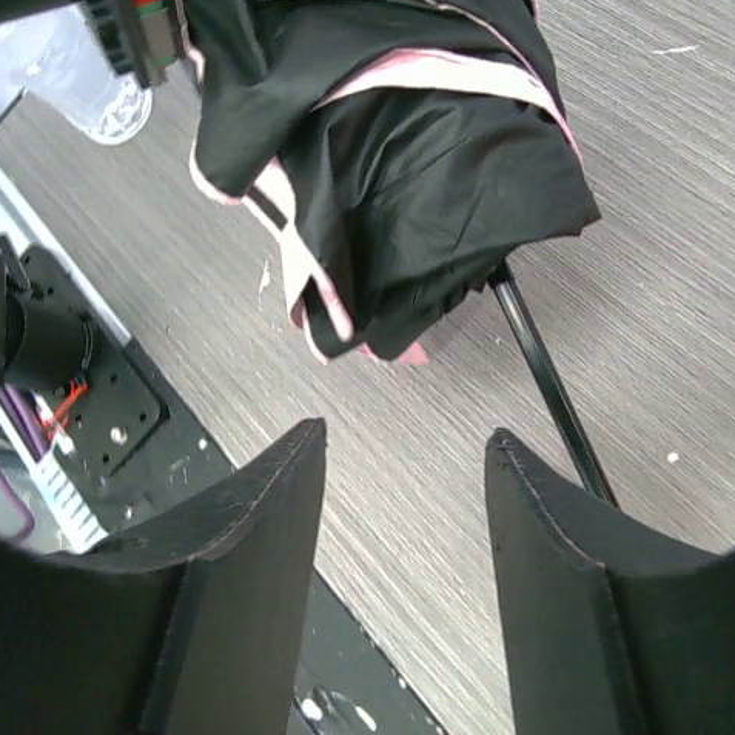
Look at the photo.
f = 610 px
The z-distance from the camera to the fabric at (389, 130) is 6 inches.
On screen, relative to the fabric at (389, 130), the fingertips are lower.
